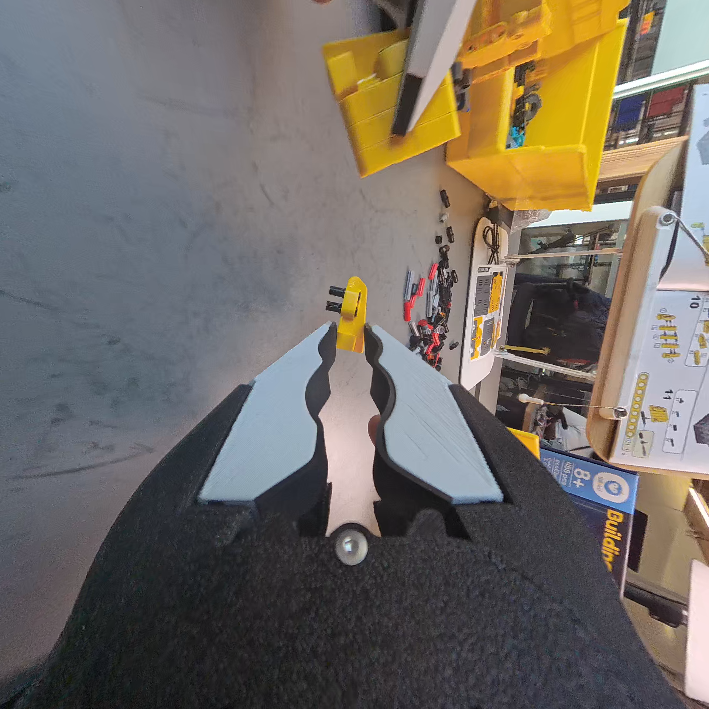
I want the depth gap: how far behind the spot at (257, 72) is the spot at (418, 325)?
152 millimeters.
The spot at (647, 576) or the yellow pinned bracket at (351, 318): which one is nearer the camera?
The yellow pinned bracket at (351, 318).
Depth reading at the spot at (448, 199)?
281 millimeters.
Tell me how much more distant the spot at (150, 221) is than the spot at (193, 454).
28 millimeters.
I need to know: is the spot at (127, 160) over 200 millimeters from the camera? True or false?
False.
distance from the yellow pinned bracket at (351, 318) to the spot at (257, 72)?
106 millimeters.
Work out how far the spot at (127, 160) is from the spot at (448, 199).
261 millimeters.
